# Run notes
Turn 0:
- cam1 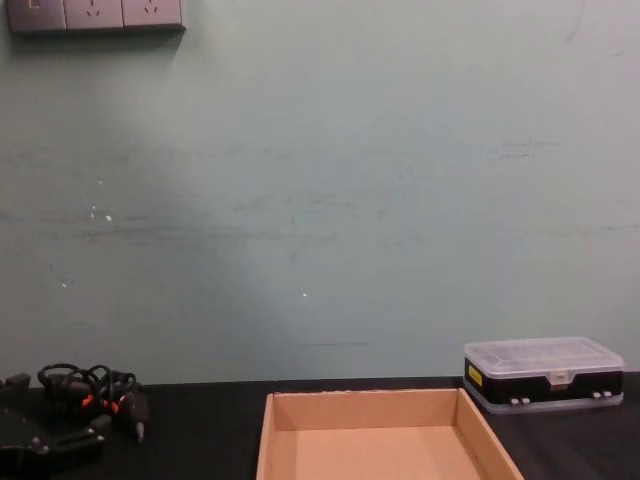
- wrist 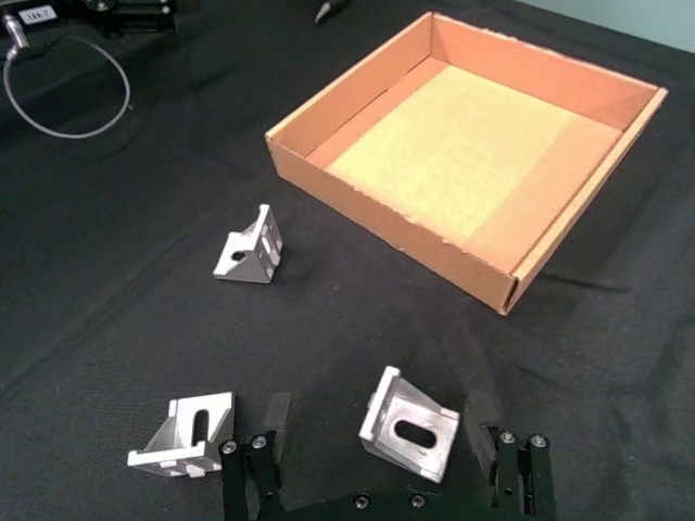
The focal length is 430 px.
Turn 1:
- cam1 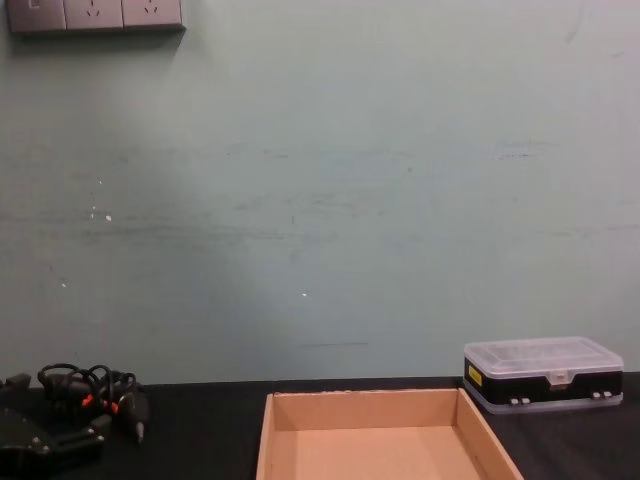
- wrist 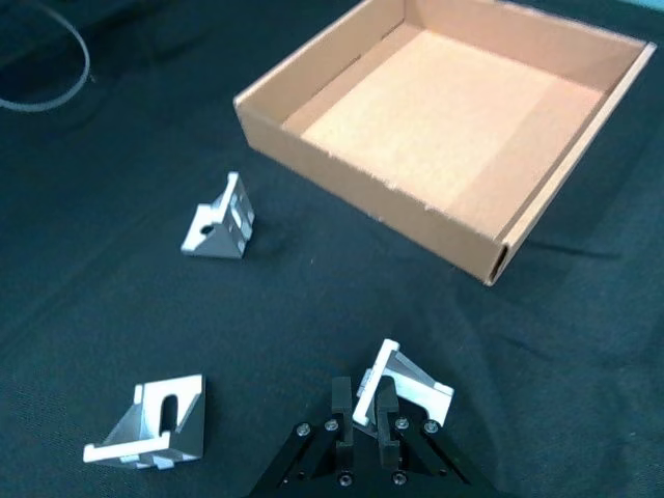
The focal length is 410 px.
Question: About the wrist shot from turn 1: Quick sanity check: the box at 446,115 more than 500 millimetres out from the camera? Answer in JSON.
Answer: {"estimate": false}

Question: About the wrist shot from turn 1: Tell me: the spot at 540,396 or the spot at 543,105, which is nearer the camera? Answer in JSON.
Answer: {"estimate": "spot at 540,396"}

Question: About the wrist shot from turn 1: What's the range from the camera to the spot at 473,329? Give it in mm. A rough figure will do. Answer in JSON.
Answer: {"estimate_mm": 217}

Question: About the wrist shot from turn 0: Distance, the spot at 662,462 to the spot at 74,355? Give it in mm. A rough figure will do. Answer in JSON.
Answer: {"estimate_mm": 330}

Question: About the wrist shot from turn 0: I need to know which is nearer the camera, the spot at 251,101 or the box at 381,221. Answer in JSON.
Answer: {"estimate": "box at 381,221"}

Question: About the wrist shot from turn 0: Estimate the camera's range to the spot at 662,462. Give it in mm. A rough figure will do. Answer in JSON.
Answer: {"estimate_mm": 205}

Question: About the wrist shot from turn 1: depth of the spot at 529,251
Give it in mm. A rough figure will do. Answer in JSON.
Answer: {"estimate_mm": 239}

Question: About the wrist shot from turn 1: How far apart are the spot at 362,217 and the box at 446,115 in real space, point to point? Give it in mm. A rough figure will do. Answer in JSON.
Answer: {"estimate_mm": 112}

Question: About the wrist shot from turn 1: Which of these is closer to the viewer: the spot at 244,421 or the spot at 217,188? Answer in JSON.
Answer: {"estimate": "spot at 244,421"}

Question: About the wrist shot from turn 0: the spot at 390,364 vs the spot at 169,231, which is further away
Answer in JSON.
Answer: {"estimate": "spot at 169,231"}

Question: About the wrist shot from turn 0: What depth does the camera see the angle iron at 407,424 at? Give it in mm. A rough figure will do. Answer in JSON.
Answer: {"estimate_mm": 215}

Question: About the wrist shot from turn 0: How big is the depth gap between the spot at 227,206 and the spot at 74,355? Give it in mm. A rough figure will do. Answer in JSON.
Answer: {"estimate_mm": 58}

